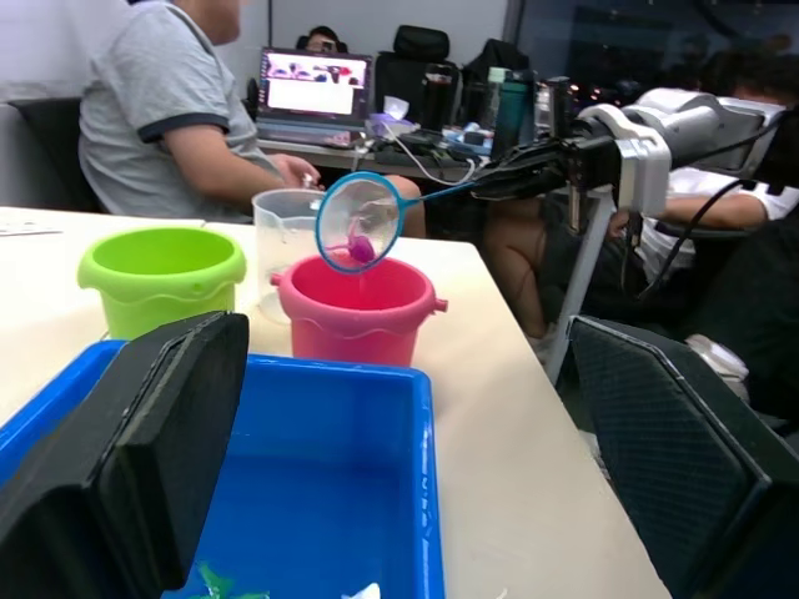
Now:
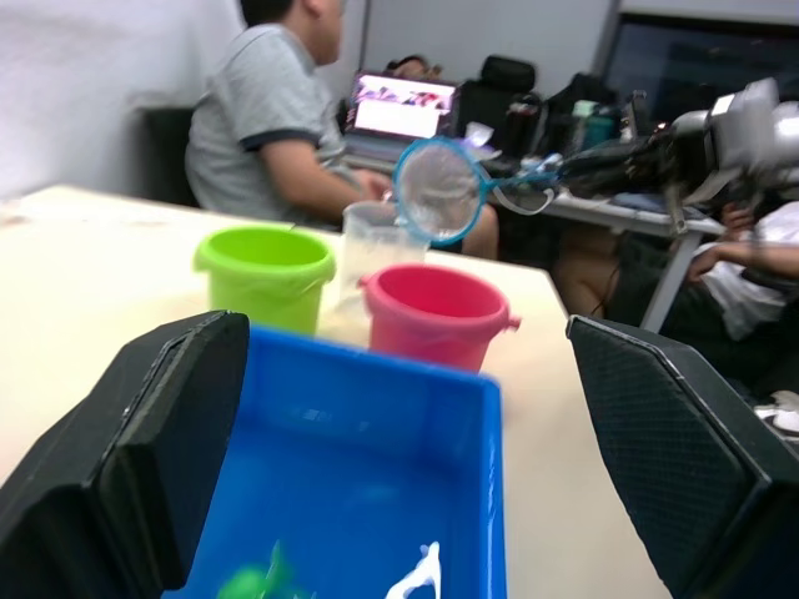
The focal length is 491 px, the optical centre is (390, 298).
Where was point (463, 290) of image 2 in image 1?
[387, 276]
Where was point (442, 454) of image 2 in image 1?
[377, 456]
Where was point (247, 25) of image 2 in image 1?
[129, 2]
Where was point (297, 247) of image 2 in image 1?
[200, 248]
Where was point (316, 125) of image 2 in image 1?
[222, 108]
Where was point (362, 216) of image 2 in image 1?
[273, 205]
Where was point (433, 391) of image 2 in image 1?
[360, 392]
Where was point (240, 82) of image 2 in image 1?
[129, 66]
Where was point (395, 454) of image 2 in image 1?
[328, 462]
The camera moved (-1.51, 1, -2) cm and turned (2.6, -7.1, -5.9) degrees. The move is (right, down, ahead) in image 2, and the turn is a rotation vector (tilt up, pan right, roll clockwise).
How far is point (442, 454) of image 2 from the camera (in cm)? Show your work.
Same point in image 1: (377, 456)
Lens distortion: small
With the camera's turn undone = (377, 456) rotated by (-2.6, 7.1, 5.9) degrees = (420, 482)
Parallax in y = 482 - 454 = 28 px
Pixels from centre = 482 - 298 = 184 px
Depth = (focal length * move down - pixels from centre * move ahead) / parallax = (491 * 1 - 184 * (-2)) / 28 = (491 - (-368)) / 28 = 859 / 28 = 30.7 cm
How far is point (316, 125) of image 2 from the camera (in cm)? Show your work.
Same point in image 1: (222, 108)
Lens distortion: small
With the camera's turn undone = (222, 108) rotated by (-2.6, 7.1, 5.9) degrees = (308, 126)
Parallax in x = 308 - 316 = -8 px, too small to triangulate
Depth by eye: about 94.8 cm
